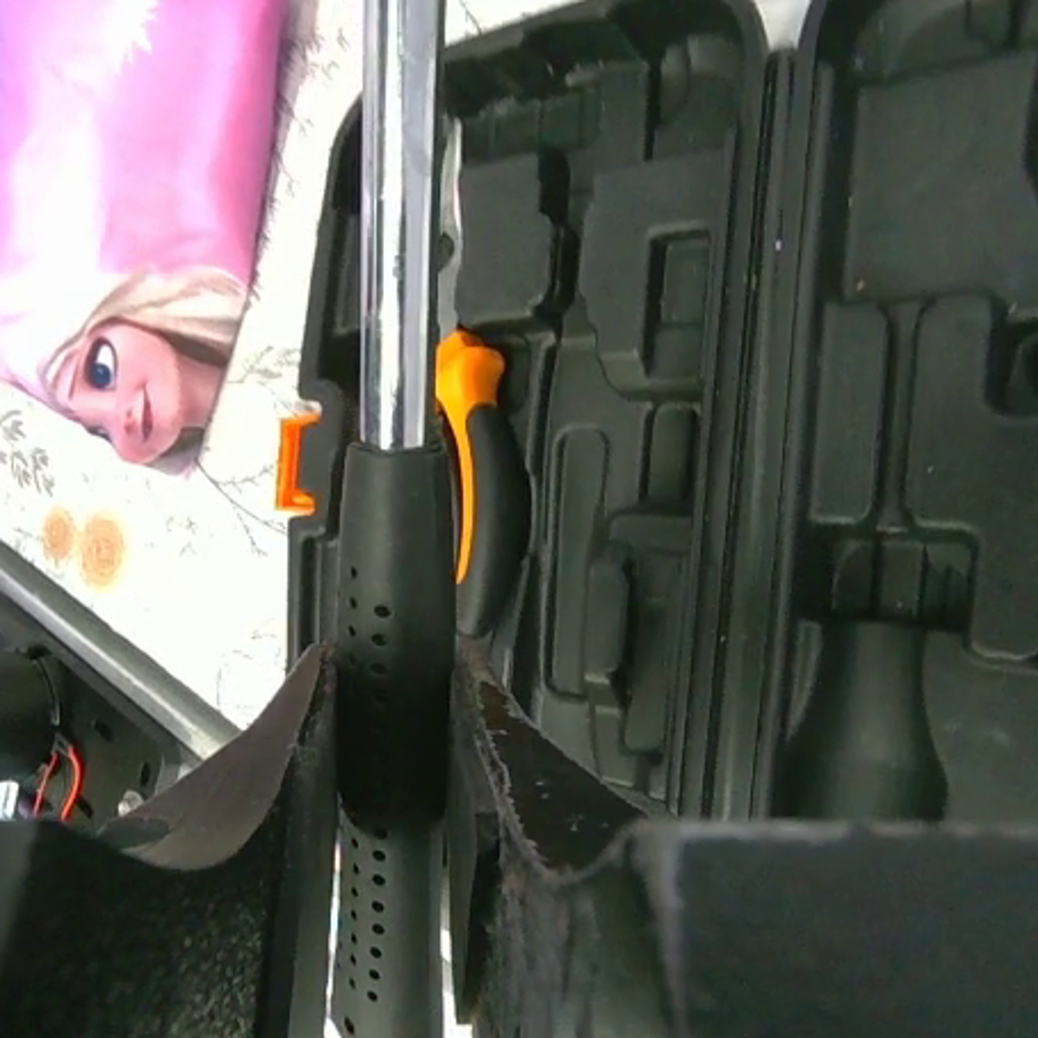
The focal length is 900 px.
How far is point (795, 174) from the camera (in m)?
0.210
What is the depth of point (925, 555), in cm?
20.3
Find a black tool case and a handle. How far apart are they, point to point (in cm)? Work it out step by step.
Black tool case: at (795, 295), depth ~ 20.9 cm
Handle: at (471, 370), depth ~ 27.0 cm
Gap in the image plane ~ 7.2 cm
Depth gap = 27.0 - 20.9 = 6.1 cm
Distance = sqrt(gap in the image plane**2 + depth gap**2) = sqrt(7.2**2 + 6.1**2) = 9.4 cm
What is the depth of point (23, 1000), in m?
0.030
